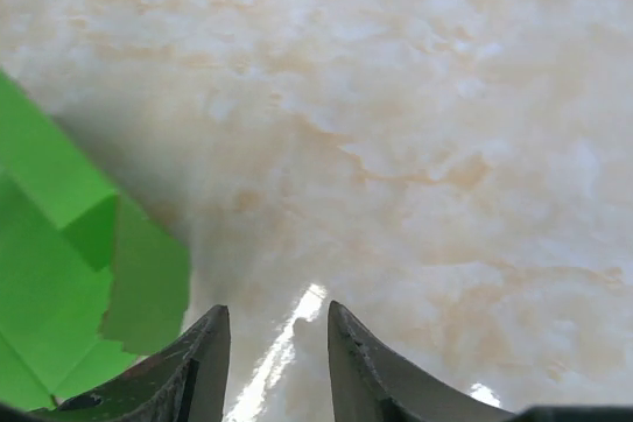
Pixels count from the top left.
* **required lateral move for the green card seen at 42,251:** Left
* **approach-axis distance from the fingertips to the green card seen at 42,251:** 8.2 centimetres
